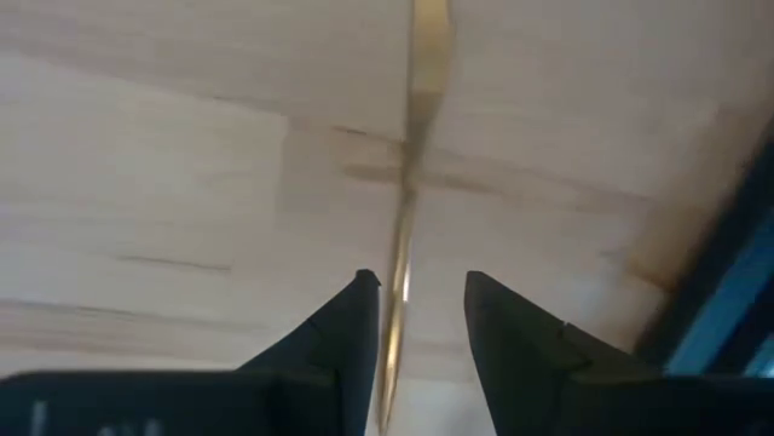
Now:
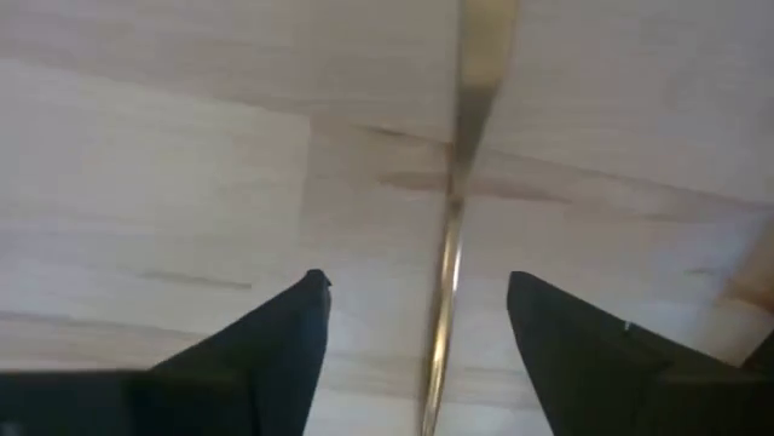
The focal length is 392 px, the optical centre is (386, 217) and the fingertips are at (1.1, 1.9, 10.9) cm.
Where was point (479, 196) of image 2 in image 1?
[428, 187]
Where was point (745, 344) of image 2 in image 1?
[643, 316]
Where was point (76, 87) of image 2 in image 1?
[78, 85]
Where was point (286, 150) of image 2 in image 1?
[263, 145]
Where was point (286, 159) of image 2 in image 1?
[262, 153]
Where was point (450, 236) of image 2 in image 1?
[403, 223]
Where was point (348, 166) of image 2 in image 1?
[317, 160]
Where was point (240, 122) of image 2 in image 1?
[224, 120]
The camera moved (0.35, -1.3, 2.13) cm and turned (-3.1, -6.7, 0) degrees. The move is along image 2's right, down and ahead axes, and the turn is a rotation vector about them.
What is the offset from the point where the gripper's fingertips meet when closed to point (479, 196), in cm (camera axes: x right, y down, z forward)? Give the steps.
Match in image 1: (428, 187)
Lens distortion: small
With the camera's turn undone = (428, 187) rotated by (3.1, 6.7, 0) degrees = (476, 165)
Parallax in y = 165 - 196 = -31 px
Pixels from centre = 165 - 217 = -52 px
Depth = (focal length · move down - pixels from centre · move ahead) / parallax = (392 · (-1.3) - (-52) · 2.13) / (-31) = (-509.6 - (-110.76)) / (-31) = -398.84 / (-31) = 12.9 cm
Right of the camera = (x - centre x) · depth / focal length = (479 - 386) · 12.9 / 392 = 3.1 cm
Down from the camera = (y - centre y) · depth / focal length = (196 - 217) · 12.9 / 392 = -0.7 cm
From the fingertips = (right, down, depth) - fingertips = (3.1, -0.7, 12.9) - (1.1, 1.9, 10.9) = (2.0, -2.6, 2.0) cm
Between the fingers? no
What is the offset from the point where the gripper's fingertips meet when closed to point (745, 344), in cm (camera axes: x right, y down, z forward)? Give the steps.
Match in image 1: (643, 316)
Lens distortion: small
With the camera's turn undone = (643, 316) rotated by (3.1, 6.7, 0) degrees = (710, 302)
Parallax in y = 302 - 344 = -42 px
Pixels from centre = 302 - 217 = 85 px
Depth = (focal length · move down - pixels from centre · move ahead) / parallax = (392 · (-1.3) - 85 · 2.13) / (-42) = (-509.6 - 181.05) / (-42) = -690.65 / (-42) = 16.4 cm
Right of the camera ≈ 15.2 cm
Down from the camera ≈ 5.4 cm
From the fingertips = (right, down, depth) - fingertips = (15.2, 5.4, 16.4) - (1.1, 1.9, 10.9) = (14.1, 3.5, 5.5) cm
Between the fingers? no
